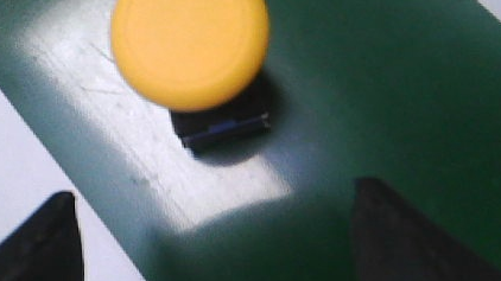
(1) vertical offset, wrist-cam image, gripper line to the yellow button at [191, 19]
Solution: Up 36 mm.
(2) How far must the arm move sideways so the gripper is aligned with the yellow button at [191, 19]?
Solution: Left 7 mm.
(3) How far forward, along the gripper's axis, is the yellow button at [191, 19] from the tips of the jaws?
Solution: ~30 mm.
